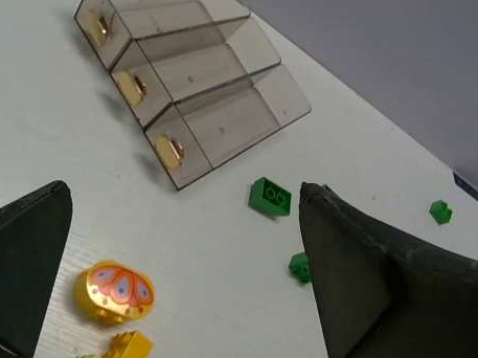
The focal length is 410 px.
Does the right side of the frame lie nearer to the orange lego seen at <112, 292> than the left side does?
A) yes
B) no
B
Would a rightward sideways sweep of the gripper, in the camera's view, be the direction that could clip the yellow lego seen at <130, 348>?
A) no
B) yes
A
If the image centre were the origin and the x-axis pointed left, would the orange lego seen at <112, 292>'s x value be negative or positive?
A) negative
B) positive
B
